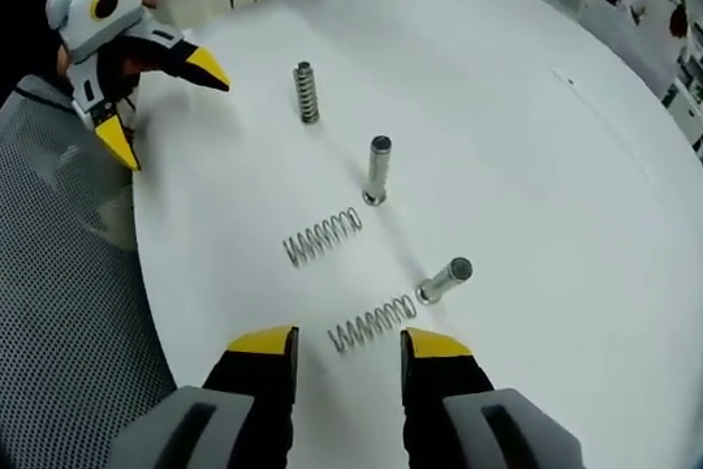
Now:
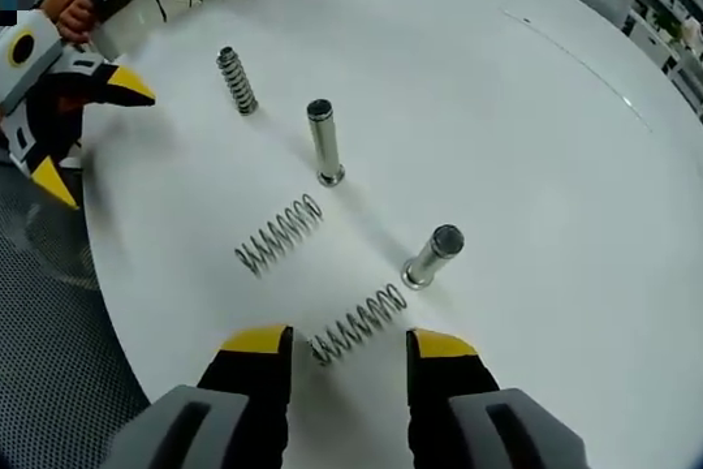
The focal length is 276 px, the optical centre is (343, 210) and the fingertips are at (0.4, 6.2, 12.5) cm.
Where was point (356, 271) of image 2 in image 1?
[380, 279]
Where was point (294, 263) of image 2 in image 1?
[331, 263]
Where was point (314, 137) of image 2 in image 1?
[371, 166]
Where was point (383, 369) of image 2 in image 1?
[384, 367]
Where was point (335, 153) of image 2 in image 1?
[383, 179]
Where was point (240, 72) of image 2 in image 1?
[311, 86]
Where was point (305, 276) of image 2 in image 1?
[338, 276]
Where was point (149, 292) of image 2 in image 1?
[189, 263]
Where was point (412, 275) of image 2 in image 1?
[424, 292]
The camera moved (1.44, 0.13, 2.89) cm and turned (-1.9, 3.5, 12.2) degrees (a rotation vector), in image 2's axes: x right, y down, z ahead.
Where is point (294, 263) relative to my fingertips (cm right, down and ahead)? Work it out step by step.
Same point in image 1: (331, 263)
Lens distortion: small
Without the rotation = (331, 263) rotated by (1.9, -3.5, -12.2) degrees = (325, 257)
Parallax in x = 325 - 294 = 31 px
Pixels from centre = 325 - 343 = -18 px
Depth = (focal length · move right - pixels from centre · move ahead) / parallax = (276 · 1.44 - (-18) · 2.89) / 31 = (397.44 - (-52.02)) / 31 = 449.46 / 31 = 14.5 cm
Right of the camera = (x - centre x) · depth / focal length = (294 - 343) · 14.5 / 276 = -2.6 cm
Down from the camera = (y - centre y) · depth / focal length = (263 - 210) · 14.5 / 276 = 2.8 cm
Offset = (right, down, depth) - fingertips = (-2.6, 2.8, 14.5) - (0.4, 6.2, 12.5) = (-3.0, -3.4, 2.0) cm
Between the fingers? no
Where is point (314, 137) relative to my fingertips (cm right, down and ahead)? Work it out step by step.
Same point in image 1: (371, 166)
Lens distortion: small
Without the rotation = (371, 166) rotated by (1.9, -3.5, -12.2) degrees = (343, 154)
Parallax in x = 343 - 314 = 29 px
Pixels from centre = 343 - 343 = 0 px
Depth = (focal length · move right - pixels from centre · move ahead) / parallax = (276 · 1.44 - 0 · 2.89) / 29 = (397.44 - 0) / 29 = 397.44 / 29 = 13.7 cm
Right of the camera = (x - centre x) · depth / focal length = (314 - 343) · 13.7 / 276 = -1.4 cm
Down from the camera = (y - centre y) · depth / focal length = (137 - 210) · 13.7 / 276 = -3.6 cm
Offset = (right, down, depth) - fingertips = (-1.4, -3.6, 13.7) - (0.4, 6.2, 12.5) = (-1.8, -9.8, 1.2) cm
Between the fingers? no
